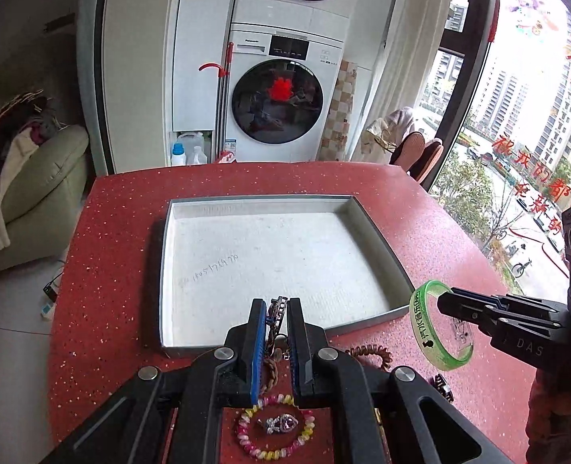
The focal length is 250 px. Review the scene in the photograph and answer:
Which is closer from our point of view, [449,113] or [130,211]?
[130,211]

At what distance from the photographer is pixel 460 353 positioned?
13.2 cm

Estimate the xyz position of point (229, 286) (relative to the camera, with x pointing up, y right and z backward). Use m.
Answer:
(-0.063, -0.065, -0.277)

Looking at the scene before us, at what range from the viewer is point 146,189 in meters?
0.388

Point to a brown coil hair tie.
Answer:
[371, 355]

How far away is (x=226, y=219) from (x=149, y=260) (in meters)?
0.127

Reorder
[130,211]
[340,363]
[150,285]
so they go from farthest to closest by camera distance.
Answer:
[130,211], [150,285], [340,363]

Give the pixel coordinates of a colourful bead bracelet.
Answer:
(276, 454)

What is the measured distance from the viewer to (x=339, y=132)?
1.463 metres

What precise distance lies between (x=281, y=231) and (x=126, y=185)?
302 mm

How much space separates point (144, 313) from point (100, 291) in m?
0.072

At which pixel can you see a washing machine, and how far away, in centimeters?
(278, 100), 118.1 centimeters

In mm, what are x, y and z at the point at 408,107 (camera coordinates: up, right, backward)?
(601, 595, -976)

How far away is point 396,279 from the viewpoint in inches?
12.17

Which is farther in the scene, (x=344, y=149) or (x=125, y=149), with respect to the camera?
(x=344, y=149)

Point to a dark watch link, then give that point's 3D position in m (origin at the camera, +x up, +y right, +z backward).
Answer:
(444, 385), at (-0.181, 0.194, -0.209)

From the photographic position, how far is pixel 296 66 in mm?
1065

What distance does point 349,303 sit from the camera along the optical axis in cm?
28.9

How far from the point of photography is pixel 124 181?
394 mm

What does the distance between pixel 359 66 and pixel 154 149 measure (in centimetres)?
129.2

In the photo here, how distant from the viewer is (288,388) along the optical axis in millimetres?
207

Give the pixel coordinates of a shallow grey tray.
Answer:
(168, 257)

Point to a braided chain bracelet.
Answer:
[276, 317]
